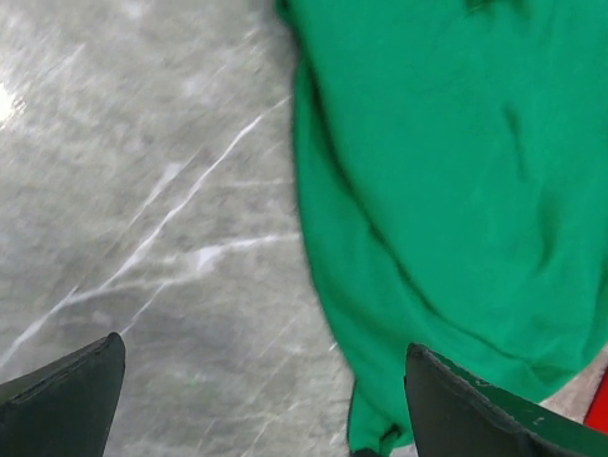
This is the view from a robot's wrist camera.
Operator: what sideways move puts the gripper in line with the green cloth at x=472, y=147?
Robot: 12 centimeters to the right.
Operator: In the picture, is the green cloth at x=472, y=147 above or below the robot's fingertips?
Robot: Above.
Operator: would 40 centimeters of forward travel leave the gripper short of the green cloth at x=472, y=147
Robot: Nope.
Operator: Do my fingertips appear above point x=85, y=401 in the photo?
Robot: Yep.
